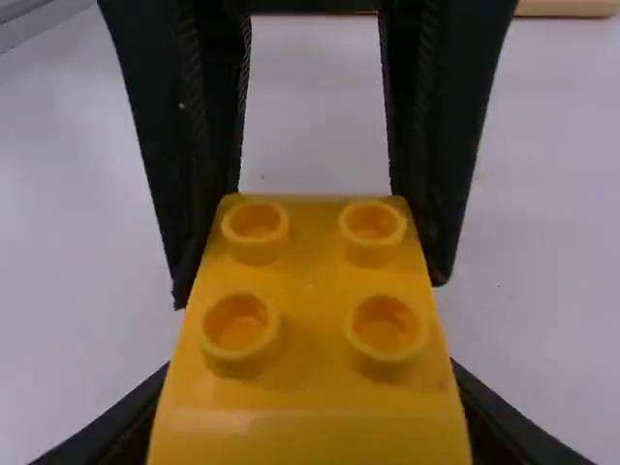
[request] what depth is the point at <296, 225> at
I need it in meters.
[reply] 0.062 m
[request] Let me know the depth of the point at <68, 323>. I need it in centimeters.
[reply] 12.2 cm
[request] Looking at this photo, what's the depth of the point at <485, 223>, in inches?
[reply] 6.0 in
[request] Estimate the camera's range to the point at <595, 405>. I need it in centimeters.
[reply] 10.2 cm
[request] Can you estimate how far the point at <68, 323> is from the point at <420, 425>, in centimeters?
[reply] 12.0 cm
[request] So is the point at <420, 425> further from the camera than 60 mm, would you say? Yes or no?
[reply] no
